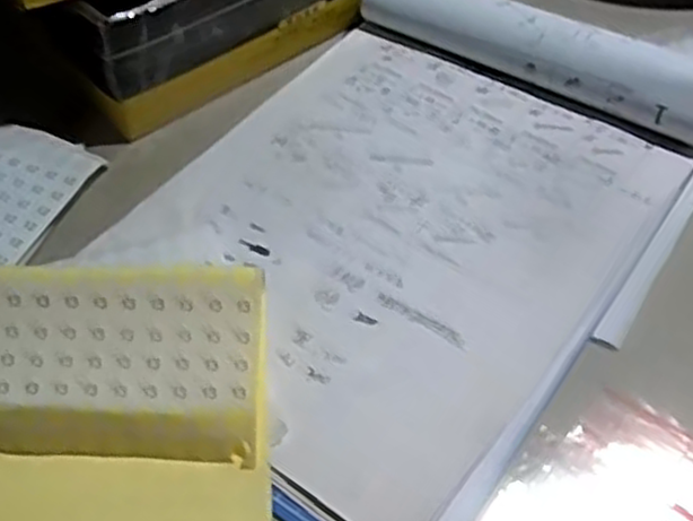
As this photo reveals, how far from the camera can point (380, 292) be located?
39.0cm

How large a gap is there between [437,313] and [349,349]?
4.5cm

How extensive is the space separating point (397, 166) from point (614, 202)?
0.109m

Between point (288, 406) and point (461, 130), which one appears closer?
point (288, 406)

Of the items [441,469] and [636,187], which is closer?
[441,469]

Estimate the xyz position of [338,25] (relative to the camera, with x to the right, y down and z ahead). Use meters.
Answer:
(-0.005, -0.141, 0.508)

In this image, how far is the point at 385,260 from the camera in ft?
1.315

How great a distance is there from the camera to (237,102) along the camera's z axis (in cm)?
48.0

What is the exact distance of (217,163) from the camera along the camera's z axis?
17.42 inches

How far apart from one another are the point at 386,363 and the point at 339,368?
0.83 inches

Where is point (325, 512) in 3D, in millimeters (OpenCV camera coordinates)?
(-8, 98, 322)

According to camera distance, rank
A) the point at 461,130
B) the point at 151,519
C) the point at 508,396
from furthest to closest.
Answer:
the point at 461,130
the point at 508,396
the point at 151,519

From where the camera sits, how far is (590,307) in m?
0.383

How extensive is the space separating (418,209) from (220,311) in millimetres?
125

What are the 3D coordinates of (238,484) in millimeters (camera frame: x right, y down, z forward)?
(-43, 89, 327)

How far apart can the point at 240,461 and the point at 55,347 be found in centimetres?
8.9

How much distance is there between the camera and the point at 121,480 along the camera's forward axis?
32.9 cm

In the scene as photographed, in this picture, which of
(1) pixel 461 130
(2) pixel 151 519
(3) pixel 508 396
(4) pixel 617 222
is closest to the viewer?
(2) pixel 151 519

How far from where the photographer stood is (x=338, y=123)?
460 millimetres

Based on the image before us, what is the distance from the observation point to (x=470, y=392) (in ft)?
1.169

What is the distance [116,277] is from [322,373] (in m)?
0.097

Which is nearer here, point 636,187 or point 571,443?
point 571,443

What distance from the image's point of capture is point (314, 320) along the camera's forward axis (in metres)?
0.380
